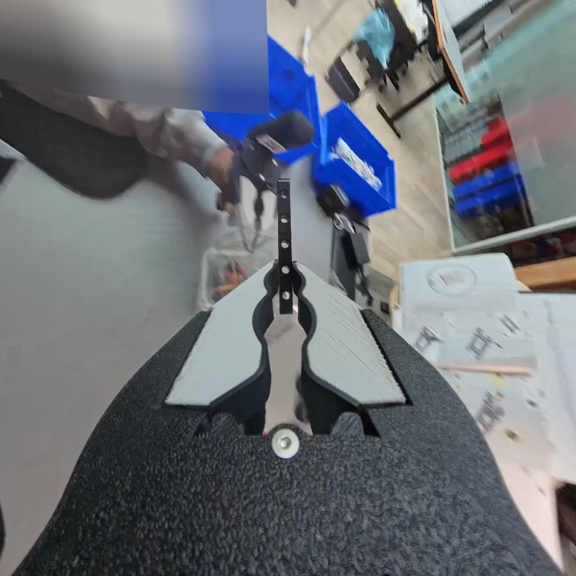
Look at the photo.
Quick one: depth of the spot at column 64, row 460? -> Around 0.276 metres.
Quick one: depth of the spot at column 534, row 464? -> Around 0.346 metres.
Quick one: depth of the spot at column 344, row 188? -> Around 0.707 metres.
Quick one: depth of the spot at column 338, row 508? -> Around 0.043 metres.
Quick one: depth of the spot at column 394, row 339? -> Around 0.083 metres.
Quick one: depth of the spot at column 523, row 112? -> Around 3.620 metres.
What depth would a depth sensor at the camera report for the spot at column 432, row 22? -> Around 2.464 metres.
